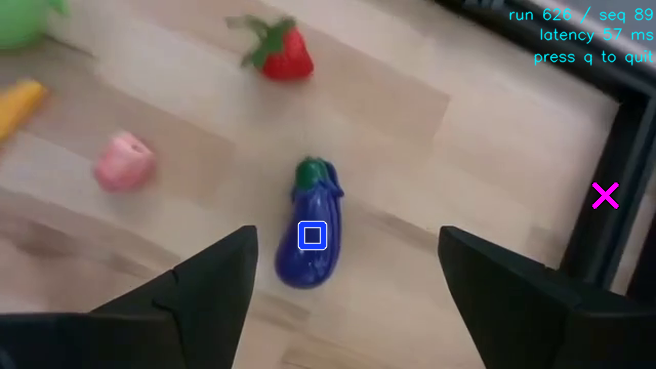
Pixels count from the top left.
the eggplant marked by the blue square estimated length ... 73 millimetres.
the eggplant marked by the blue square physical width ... 28 millimetres.
